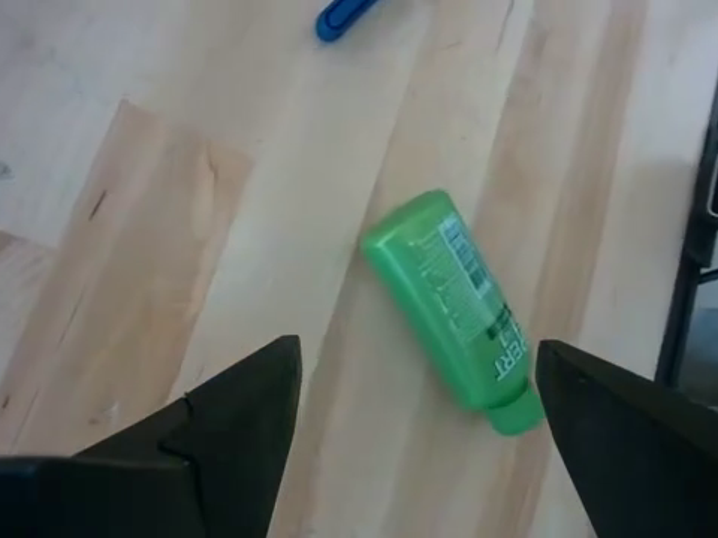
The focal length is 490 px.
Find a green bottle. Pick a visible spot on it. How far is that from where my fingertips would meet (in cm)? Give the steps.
Where the fingertips would meet: pixel (421, 358), depth: about 11.0 cm
Green bottle: pixel (421, 251), depth: about 16.7 cm
Forward = object depth - fingertip depth = 16.7 - 11.0 = 5.7 cm
Right of the fingertips: about 0.5 cm
Down from the fingertips: about -2.7 cm
Distance = sqrt(forward^2 + right^2 + down^2) = sqrt(5.7^2 + 0.5^2 + (-2.7)^2) = 6.3 cm
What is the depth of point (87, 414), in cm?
13.9
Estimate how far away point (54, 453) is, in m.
0.14
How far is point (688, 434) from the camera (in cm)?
6.4
